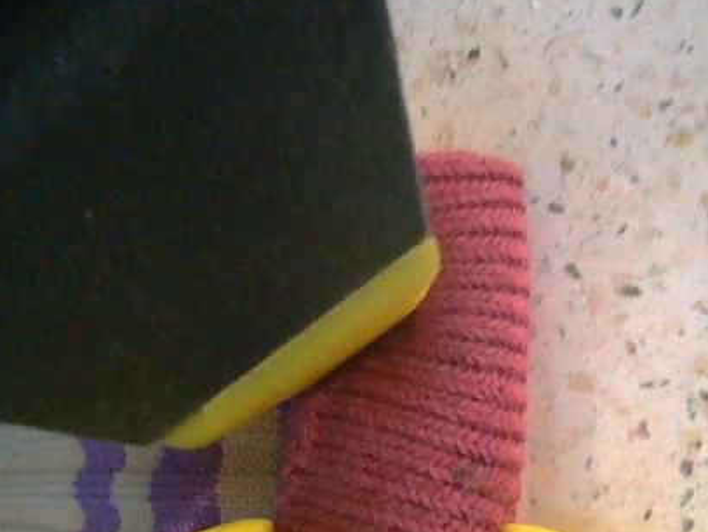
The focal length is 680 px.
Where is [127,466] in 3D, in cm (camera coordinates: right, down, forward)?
(-4.0, 3.5, 11.8)

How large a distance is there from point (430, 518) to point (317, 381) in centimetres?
2.4

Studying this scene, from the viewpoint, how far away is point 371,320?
0.249 ft

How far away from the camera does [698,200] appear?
0.09 metres

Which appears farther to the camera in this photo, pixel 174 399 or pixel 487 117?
pixel 487 117

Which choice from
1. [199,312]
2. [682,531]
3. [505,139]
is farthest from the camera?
[505,139]

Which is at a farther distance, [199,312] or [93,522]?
[93,522]

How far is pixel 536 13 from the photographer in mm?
108

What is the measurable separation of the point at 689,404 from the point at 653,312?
13mm

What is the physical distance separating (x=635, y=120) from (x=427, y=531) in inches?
2.52

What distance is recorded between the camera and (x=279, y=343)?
6.8 centimetres

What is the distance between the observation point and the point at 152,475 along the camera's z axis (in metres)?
0.11

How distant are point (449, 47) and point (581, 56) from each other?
2.2 centimetres

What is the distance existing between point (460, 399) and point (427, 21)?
0.222 feet

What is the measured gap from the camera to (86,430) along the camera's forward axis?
0.211 ft

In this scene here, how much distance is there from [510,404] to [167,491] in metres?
0.06

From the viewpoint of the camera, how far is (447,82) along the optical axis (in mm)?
114

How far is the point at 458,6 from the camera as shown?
11.5 cm

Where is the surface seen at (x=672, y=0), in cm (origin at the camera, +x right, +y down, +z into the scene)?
(4.6, -3.8, 9.8)

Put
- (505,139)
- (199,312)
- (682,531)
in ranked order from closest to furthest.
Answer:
1. (199,312)
2. (682,531)
3. (505,139)

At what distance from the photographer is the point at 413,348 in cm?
8.6

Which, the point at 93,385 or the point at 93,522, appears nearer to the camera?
the point at 93,385

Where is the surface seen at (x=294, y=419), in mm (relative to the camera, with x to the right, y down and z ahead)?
(-8, 21, 93)
